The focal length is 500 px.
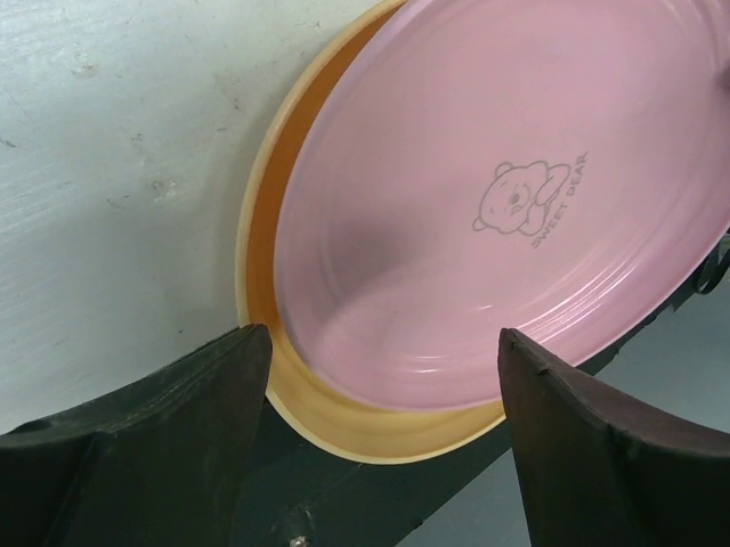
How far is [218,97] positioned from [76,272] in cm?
7.0

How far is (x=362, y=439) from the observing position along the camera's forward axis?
20.5cm

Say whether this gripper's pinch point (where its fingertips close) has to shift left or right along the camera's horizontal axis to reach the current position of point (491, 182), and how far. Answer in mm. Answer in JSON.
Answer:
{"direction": "right", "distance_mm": 42}

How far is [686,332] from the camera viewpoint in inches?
15.23

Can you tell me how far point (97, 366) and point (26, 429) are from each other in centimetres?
9.6

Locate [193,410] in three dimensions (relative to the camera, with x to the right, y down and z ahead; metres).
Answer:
(-0.033, 0.027, 0.098)

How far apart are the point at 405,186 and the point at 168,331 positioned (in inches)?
3.81

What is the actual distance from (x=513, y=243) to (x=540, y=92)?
0.063 m

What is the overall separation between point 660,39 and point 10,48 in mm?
196

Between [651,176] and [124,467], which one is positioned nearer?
[124,467]

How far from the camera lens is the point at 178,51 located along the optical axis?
0.152 metres

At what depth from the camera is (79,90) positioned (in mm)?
144

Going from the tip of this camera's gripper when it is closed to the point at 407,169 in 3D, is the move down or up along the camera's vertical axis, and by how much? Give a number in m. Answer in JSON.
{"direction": "up", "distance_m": 0.054}

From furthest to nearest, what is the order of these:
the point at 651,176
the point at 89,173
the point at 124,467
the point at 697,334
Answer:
the point at 697,334, the point at 651,176, the point at 89,173, the point at 124,467

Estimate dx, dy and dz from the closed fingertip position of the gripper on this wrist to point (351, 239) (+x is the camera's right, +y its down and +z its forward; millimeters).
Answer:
(-10, -30, 24)

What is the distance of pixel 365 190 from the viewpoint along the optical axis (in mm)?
165

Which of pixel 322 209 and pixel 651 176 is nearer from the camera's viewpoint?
pixel 322 209

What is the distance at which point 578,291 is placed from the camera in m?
0.227

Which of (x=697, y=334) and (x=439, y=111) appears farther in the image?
(x=697, y=334)

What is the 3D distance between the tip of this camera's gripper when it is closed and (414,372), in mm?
68

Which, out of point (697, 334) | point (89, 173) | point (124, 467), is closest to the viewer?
point (124, 467)

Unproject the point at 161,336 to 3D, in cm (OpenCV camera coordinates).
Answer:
(-7.0, 2.2, 17.6)

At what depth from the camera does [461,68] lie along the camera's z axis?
0.150 m

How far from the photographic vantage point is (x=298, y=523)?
0.232 m

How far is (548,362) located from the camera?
10.6 centimetres

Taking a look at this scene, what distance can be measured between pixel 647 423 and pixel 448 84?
11.5 cm

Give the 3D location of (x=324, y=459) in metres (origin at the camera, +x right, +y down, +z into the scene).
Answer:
(-0.018, 0.086, 0.229)
